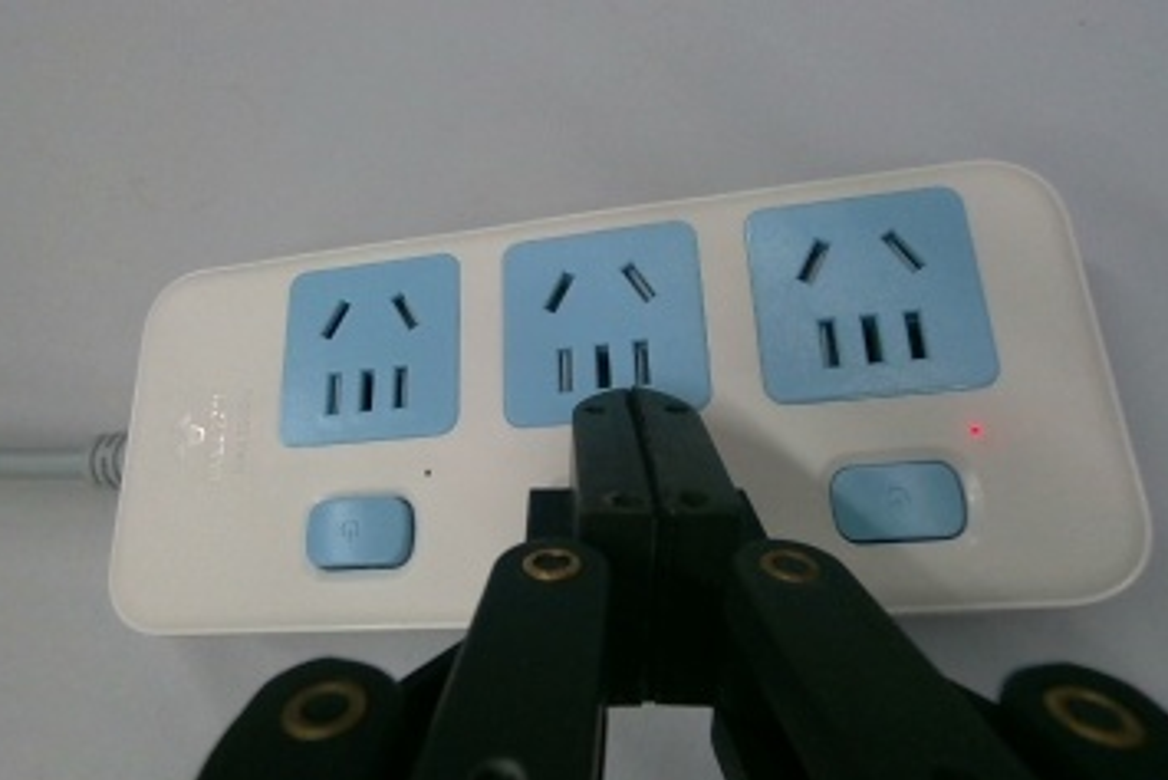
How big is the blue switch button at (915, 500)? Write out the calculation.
True size ≈ 1.8 cm
Endpoints: (834, 506), (962, 498)
Apparent size = √((962 − 834)² + (506 − 498)²) = 128 px
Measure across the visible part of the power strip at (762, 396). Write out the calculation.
True size ≈ 16.3 cm
Endpoints: (134, 430), (1110, 378)
Apparent size = √((1110 − 134)² + (430 − 378)²) = 977 px
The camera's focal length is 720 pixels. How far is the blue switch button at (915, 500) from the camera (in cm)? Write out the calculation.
Depth = focal length × true size ÷ apparent size = 720 × 1.8 ÷ 128 = 10.1 cm
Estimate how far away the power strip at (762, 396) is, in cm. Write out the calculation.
Depth = focal length × true size ÷ apparent size = 720 × 16.3 ÷ 977 = 12.0 cm
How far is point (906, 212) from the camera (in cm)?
11.4
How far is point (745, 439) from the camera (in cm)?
10.9
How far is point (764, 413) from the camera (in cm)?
11.0
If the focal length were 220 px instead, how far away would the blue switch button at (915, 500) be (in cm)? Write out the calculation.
Depth = focal length × true size ÷ apparent size = 220 × 1.8 ÷ 128 = 3.1 cm
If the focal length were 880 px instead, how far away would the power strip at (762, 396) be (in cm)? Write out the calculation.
Depth = focal length × true size ÷ apparent size = 880 × 16.3 ÷ 977 = 14.7 cm
